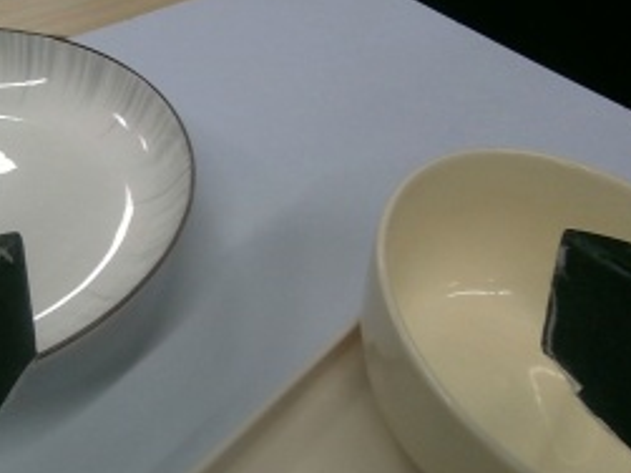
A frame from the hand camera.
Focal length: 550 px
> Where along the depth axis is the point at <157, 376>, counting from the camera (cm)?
18.0 centimeters
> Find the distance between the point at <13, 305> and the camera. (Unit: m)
0.076 meters
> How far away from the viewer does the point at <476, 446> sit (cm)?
12.5 centimeters
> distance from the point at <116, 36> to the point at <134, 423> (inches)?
8.9 inches
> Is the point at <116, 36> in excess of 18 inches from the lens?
no
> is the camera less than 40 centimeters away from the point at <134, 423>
yes
